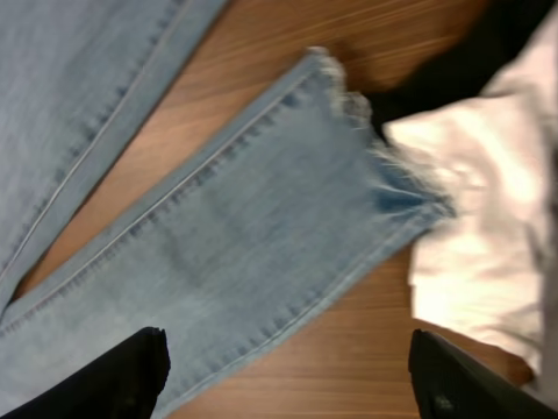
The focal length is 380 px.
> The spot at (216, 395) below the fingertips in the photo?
Yes.
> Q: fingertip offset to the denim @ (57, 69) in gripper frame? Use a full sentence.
The three-part move needed to put the fingertips on the denim @ (57, 69) is 0.177 m left, 0.049 m up and 0.230 m forward.
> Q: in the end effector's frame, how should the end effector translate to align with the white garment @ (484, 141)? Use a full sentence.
To center the white garment on the tool axis, the gripper moves 0.107 m right and 0.019 m up.
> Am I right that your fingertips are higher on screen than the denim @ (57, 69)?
No.
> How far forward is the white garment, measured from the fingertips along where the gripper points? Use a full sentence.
The approach depth from the fingertips to the white garment is about 0.131 m.
